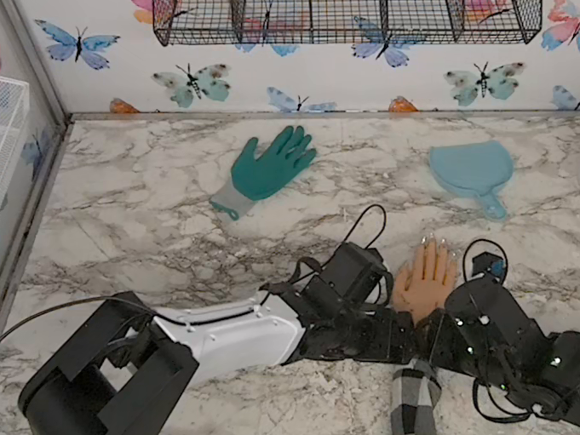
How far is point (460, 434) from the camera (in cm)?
86.2
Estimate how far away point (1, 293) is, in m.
1.05
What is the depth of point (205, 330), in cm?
54.2
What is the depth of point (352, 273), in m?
0.72
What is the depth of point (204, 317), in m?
0.56
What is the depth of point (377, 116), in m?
1.26
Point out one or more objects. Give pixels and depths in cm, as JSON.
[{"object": "green grey work glove", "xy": [255, 177], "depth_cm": 113.5}]
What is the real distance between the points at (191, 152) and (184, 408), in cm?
47.4
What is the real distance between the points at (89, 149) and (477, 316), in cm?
83.5
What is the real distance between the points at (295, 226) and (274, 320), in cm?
45.0
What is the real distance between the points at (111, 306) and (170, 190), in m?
0.64
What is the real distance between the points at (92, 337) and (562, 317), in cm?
71.8
